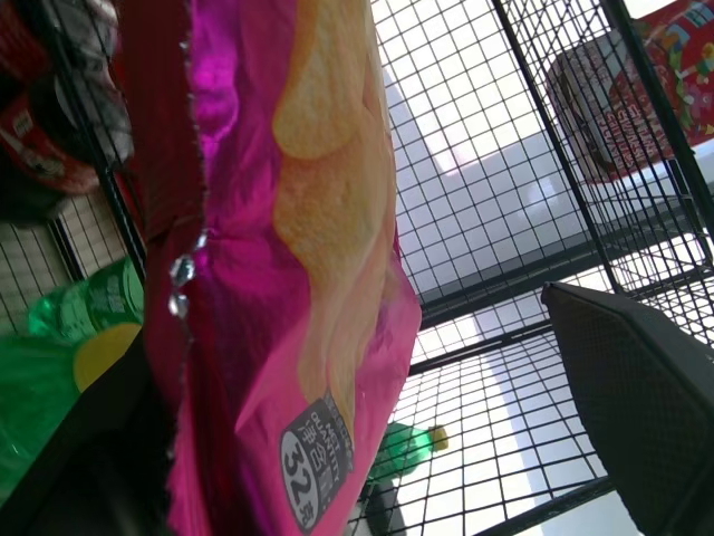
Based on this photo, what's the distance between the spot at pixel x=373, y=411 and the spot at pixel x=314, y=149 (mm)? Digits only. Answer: 70
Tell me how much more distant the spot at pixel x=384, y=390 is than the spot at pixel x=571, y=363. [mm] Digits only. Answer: 27
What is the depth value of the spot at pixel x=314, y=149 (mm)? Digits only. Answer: 68
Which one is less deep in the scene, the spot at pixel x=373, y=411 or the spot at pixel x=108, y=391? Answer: spot at pixel x=108, y=391
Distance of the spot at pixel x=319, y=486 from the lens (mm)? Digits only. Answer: 66
